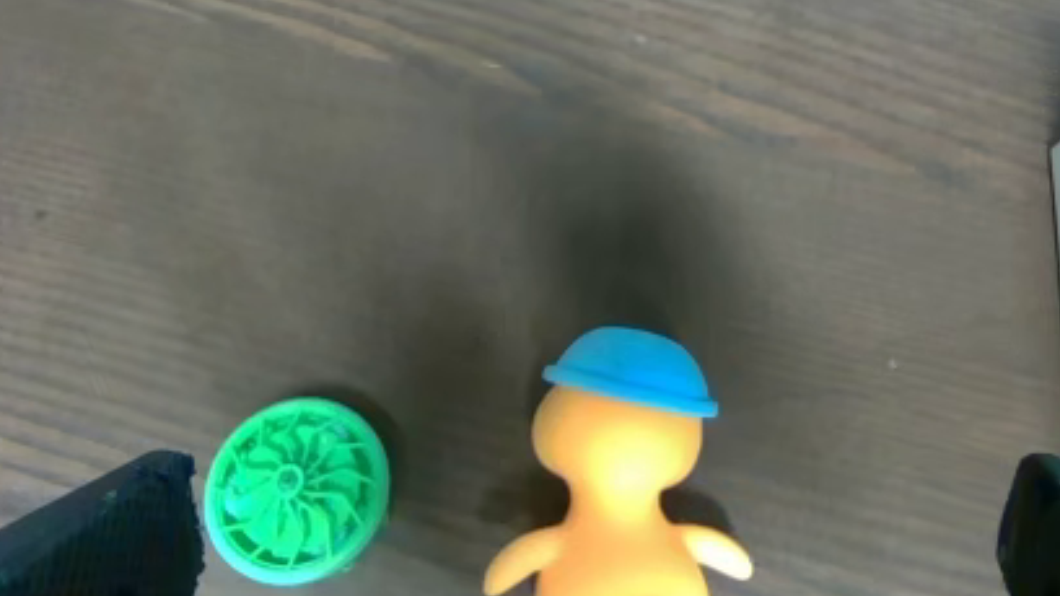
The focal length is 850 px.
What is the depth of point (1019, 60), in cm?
38.3
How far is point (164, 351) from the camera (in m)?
0.280
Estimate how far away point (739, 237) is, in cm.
32.6
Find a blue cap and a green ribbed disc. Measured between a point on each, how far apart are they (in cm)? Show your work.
Blue cap: pixel (633, 369), depth: about 24.9 cm
Green ribbed disc: pixel (296, 493), depth: about 24.1 cm
Difference in the image plane: about 10.3 cm
Depth difference = 24.9 - 24.1 = 0.8 cm
Total distance = sqrt(difference in the image plane^2 + depth difference^2) = sqrt(10.3^2 + 0.8^2) = 10.3 cm
